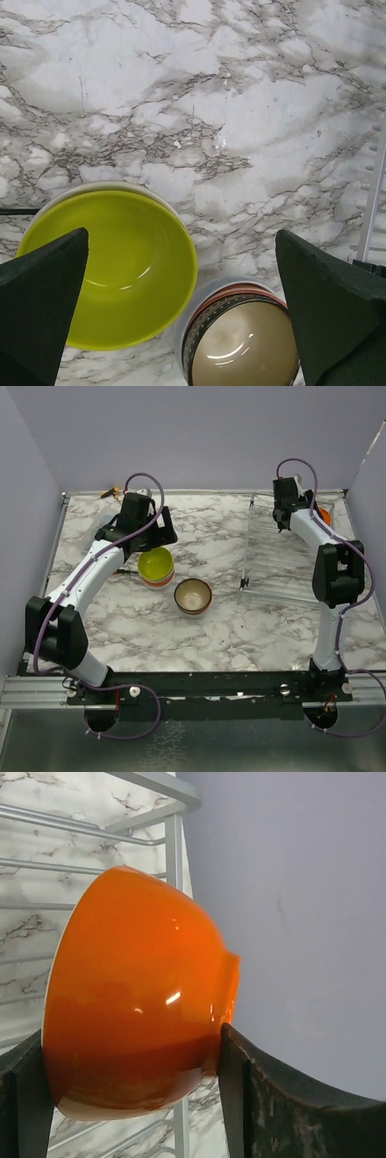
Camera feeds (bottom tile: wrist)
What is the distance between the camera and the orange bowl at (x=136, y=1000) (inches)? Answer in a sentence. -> The camera sees the orange bowl at (x=136, y=1000) at a depth of 4.4 in.
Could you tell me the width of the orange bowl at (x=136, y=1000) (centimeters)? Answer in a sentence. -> The orange bowl at (x=136, y=1000) is roughly 6.3 cm across.
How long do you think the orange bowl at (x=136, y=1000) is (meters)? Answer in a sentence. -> The longest measurement of the orange bowl at (x=136, y=1000) is around 0.094 m.
